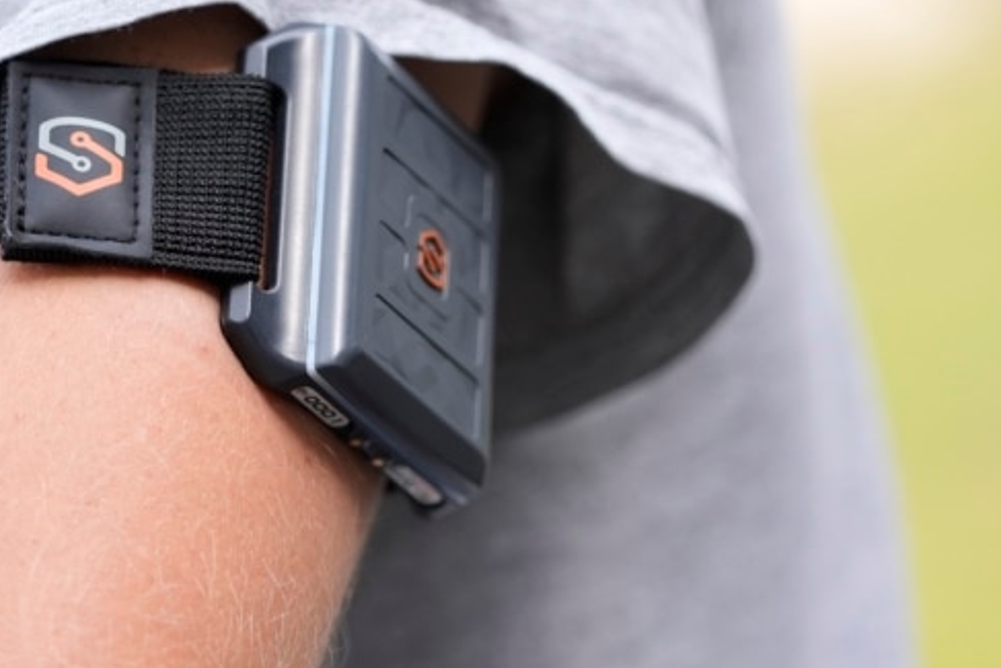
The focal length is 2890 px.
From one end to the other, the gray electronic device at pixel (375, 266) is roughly 0.085 meters.
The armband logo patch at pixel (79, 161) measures 0.025 meters across.
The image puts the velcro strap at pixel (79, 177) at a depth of 0.490 meters.
